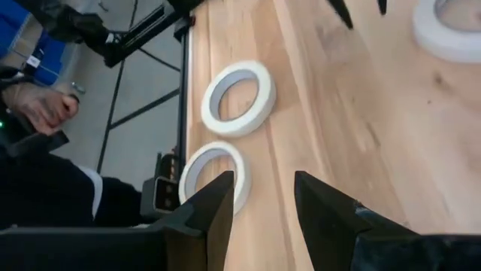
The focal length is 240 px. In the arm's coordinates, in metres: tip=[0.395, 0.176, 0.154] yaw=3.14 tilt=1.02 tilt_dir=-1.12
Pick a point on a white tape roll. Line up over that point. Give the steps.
White tape roll: pixel (246, 70)
Spot straight below the gripper: (350, 225)
Error right in the picture ≈ -0.089 m
Error up in the picture ≈ 0.214 m
Picture right, in the arm's axes = (cos(yaw), sin(yaw)) = (cos(3.14), sin(3.14)) = (-1.000, 0.002)
Picture up, in the arm's axes = (-sin(yaw), cos(yaw)) = (-0.002, -1.000)
Move = error right × picture right + error up × picture up = -0.089 × (-1.000, 0.002) + 0.214 × (-0.002, -1.000) = (0.089, -0.214) m
Goal = tip + move = (0.395, 0.176) + (0.089, -0.214) = (0.484, -0.038) m
Length of the move = √(0.089² + (-0.214)²) = 0.232 m
Already lined up (within 0.02 m)? 0.232 ≥ 0.02, so no
